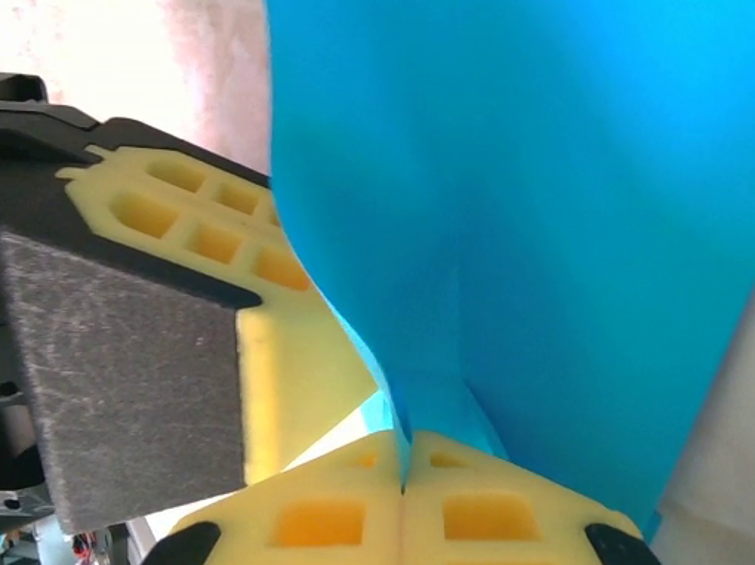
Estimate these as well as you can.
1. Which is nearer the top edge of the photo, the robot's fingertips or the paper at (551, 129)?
The paper at (551, 129) is closer to the top edge than the robot's fingertips.
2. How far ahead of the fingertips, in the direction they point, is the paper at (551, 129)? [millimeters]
16 mm.
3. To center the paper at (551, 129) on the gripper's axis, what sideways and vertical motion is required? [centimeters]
The sideways and vertical offset from the gripper's axis to the paper at (551, 129) is 2.1 cm right and 5.0 cm up.
